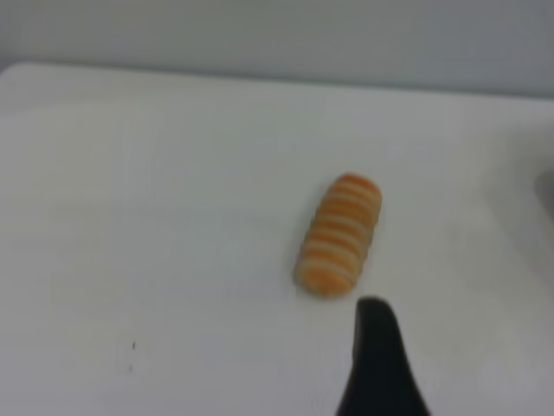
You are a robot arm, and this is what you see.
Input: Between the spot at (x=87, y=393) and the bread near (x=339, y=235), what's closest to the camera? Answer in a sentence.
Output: The spot at (x=87, y=393) is closest.
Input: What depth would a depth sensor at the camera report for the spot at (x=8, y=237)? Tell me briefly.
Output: 525 mm or so.
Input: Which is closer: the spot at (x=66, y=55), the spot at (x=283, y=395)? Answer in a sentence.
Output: The spot at (x=283, y=395) is nearer.
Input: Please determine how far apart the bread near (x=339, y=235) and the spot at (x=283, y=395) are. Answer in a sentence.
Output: It's about 158 mm.
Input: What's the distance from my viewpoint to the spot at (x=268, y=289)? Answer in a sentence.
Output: That's 522 mm.
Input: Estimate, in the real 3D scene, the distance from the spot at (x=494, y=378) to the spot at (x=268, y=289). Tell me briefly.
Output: Estimated: 225 mm.
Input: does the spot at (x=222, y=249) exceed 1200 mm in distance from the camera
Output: no
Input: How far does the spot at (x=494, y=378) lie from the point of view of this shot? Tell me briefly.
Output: 495 mm or so.
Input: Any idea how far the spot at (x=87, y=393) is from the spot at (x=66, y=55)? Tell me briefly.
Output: Estimated: 467 mm.
